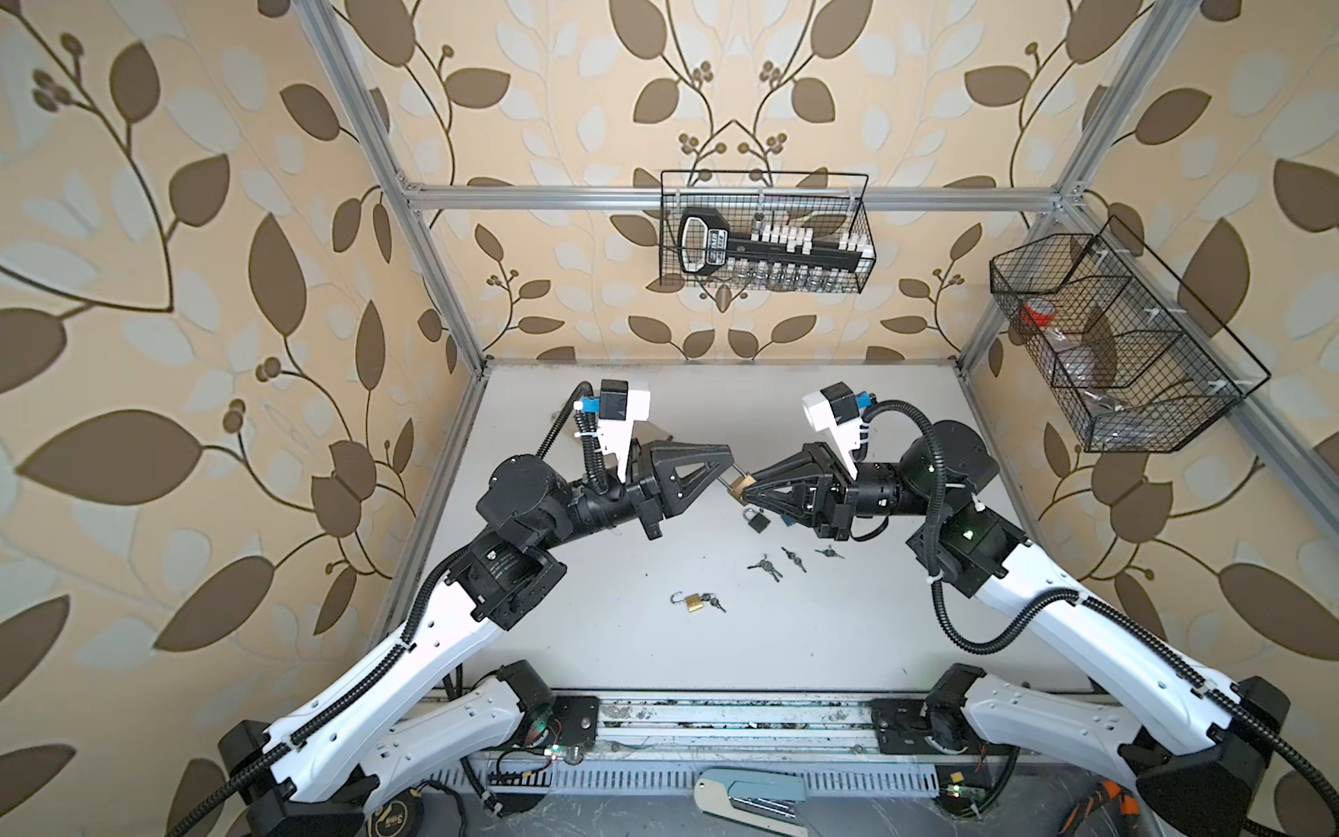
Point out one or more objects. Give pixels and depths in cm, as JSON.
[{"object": "black padlock loose keys", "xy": [765, 563], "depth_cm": 90.9}, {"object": "aluminium base rail", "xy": [651, 744], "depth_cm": 73.9}, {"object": "brass padlock with keys", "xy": [692, 602], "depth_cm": 86.2}]
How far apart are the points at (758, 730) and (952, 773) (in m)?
0.275
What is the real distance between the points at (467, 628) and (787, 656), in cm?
55.2
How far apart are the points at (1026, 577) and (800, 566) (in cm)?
46.7
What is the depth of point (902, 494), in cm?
52.1
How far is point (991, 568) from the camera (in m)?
0.477
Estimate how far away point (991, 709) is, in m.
0.602
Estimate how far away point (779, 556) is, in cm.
92.4
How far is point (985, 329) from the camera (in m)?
1.161
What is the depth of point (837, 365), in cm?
123.3
